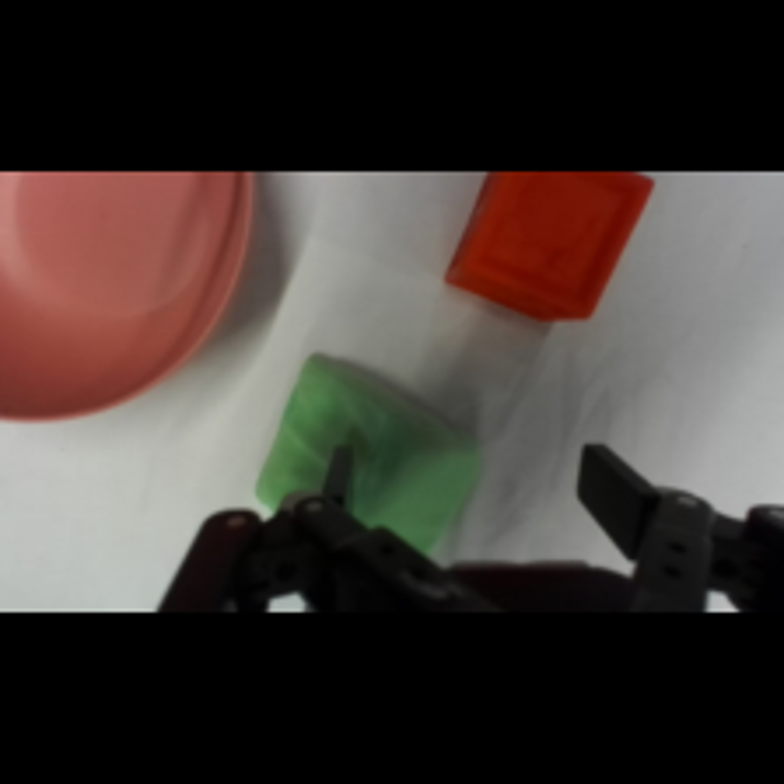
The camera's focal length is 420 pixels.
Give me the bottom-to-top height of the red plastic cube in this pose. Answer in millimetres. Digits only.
53

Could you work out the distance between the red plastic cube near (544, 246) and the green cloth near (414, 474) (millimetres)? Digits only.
108

